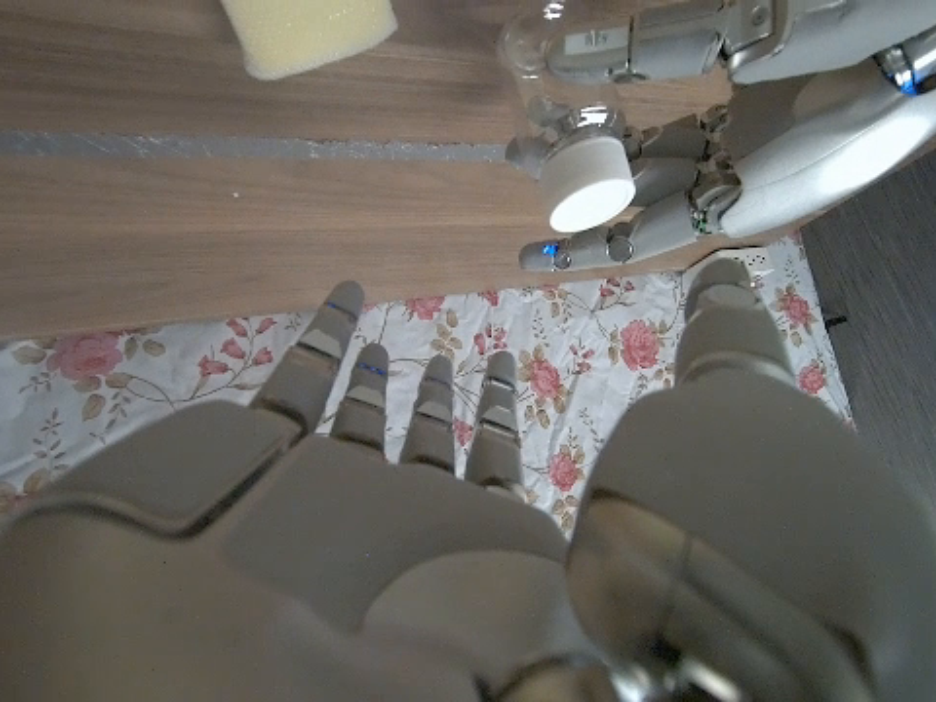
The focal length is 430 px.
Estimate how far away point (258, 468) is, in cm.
6.7
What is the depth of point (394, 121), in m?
0.30
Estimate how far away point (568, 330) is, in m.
0.69
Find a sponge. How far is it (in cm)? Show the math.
Location: (297, 32)
Endpoints: (240, 39), (383, 39)
Size in pixels = 383 - 240 = 143 px
Real size: about 6.6 cm
Depth = focal length * real size / size in pixels = 430 * 6.6 / 143 = 19.8 cm
